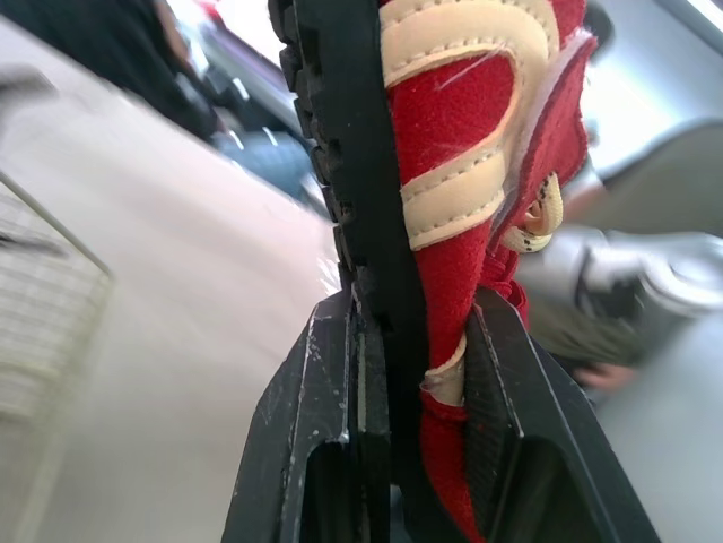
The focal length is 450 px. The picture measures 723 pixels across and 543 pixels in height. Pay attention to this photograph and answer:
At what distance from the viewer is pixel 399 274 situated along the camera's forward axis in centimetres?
6.9

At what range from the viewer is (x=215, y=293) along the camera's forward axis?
41.4 cm

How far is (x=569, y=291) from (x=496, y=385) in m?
0.329

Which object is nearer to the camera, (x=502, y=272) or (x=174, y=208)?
(x=502, y=272)

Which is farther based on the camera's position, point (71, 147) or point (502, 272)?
point (71, 147)

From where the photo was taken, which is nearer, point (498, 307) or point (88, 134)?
point (498, 307)

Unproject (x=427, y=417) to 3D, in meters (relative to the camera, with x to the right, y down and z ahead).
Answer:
(0.011, 0.025, 0.076)

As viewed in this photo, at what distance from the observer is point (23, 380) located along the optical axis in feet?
0.815

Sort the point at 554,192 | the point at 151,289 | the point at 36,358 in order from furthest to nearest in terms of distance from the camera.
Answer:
the point at 151,289 → the point at 36,358 → the point at 554,192

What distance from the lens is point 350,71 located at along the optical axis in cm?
6.1

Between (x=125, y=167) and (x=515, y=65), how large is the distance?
1.620ft

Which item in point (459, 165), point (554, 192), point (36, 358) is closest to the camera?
point (459, 165)

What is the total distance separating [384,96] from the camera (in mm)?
61

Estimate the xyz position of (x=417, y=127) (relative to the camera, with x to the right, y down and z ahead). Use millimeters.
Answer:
(7, -19, 62)

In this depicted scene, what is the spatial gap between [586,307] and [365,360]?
1.095 feet

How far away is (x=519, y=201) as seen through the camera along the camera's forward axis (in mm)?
75

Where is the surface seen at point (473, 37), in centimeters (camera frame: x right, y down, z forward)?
(1.5, -3.0, 5.9)

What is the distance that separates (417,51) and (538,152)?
25 mm

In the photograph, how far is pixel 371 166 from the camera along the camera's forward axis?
0.064m

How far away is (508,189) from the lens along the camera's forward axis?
0.237ft

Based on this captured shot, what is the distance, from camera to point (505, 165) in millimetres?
68

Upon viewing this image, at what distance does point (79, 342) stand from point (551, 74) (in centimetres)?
31.4
